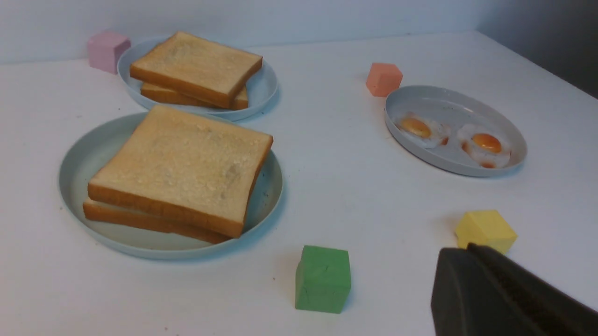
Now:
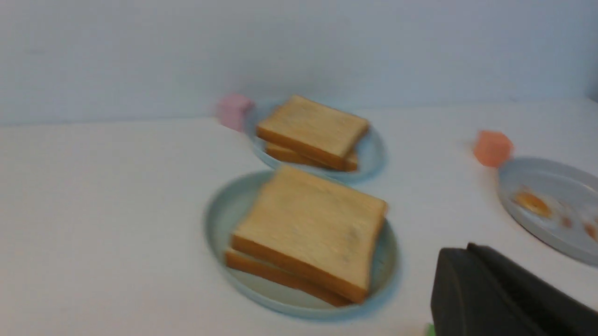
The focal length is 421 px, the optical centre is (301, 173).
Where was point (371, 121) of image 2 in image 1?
[265, 57]
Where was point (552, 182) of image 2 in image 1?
[437, 108]
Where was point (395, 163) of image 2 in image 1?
[287, 98]
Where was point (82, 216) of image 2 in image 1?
out of view
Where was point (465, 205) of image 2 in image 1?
[354, 135]
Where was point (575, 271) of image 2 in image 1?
[452, 188]
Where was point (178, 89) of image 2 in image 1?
[35, 29]
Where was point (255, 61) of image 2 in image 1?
out of view
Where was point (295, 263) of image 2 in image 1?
[168, 206]
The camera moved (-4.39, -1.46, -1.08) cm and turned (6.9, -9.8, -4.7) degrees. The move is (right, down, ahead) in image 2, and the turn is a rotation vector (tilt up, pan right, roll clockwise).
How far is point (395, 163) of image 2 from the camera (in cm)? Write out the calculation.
Same point in image 1: (287, 98)
Lens distortion: small
Without the rotation = (287, 98) rotated by (-6.9, 9.8, 4.7) degrees = (363, 151)
Disparity in x = 363 - 395 = -32 px
Pixels from centre = 363 - 301 = 62 px
Depth = (focal length * move right - pixels from centre * move ahead) / disparity = (421 * (-4.39) - 62 * (-1.08)) / (-32) = (-1848.19 - (-66.96)) / (-32) = -1781.23 / (-32) = 55.7 cm
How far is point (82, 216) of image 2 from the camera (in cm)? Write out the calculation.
Same point in image 1: out of view, so can't triangulate
Estimated depth ~ 39.0 cm
